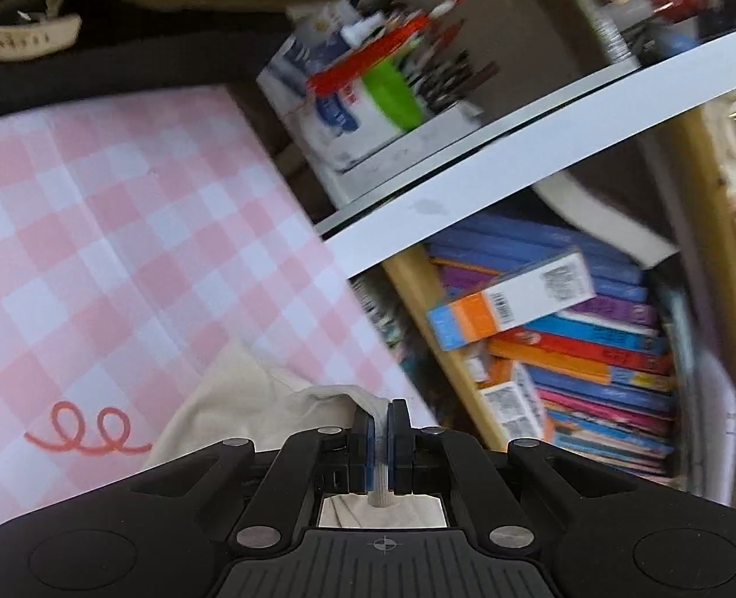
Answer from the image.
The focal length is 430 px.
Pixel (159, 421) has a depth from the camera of 195 mm.
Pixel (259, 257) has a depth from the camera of 304 mm.
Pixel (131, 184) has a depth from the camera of 230 mm.
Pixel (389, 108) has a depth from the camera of 370 mm.
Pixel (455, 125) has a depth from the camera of 366 mm.
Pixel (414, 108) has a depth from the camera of 405 mm.
